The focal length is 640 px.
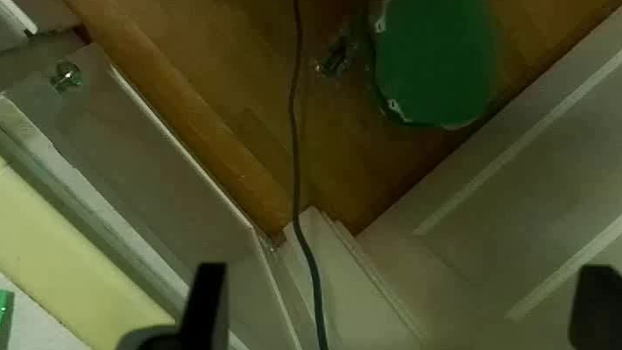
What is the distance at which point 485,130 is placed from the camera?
1.255 meters

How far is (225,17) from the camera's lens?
115.8 cm

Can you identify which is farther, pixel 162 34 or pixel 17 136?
pixel 162 34

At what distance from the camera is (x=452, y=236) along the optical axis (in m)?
1.015

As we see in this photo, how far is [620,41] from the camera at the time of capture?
111.9cm

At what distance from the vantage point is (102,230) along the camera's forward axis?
43.1cm

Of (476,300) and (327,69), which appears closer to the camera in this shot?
(476,300)

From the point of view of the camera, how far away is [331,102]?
1234mm

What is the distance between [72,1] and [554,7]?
872mm

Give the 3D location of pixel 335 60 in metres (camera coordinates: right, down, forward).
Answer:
(0.044, -0.207, 1.200)

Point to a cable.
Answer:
(294,136)

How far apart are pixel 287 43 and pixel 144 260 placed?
2.658 feet

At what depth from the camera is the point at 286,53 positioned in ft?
3.926

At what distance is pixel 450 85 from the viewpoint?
41.05 inches

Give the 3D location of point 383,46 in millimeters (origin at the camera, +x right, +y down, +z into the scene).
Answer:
(109, -194, 1005)

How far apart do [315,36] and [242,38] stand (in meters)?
0.134

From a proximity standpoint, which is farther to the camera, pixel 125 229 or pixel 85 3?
pixel 85 3

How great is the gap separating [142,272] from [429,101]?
70.4 centimetres
